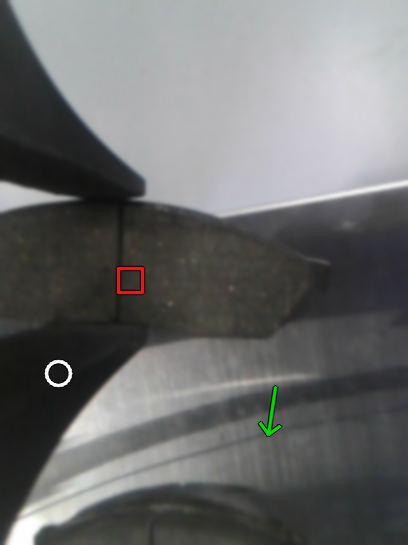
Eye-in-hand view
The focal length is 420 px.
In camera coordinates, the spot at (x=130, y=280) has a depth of 11.4 cm.
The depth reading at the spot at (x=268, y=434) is 18.4 cm.
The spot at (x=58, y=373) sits 7.6 cm from the camera.
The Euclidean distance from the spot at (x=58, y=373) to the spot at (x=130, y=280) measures 4.2 cm.
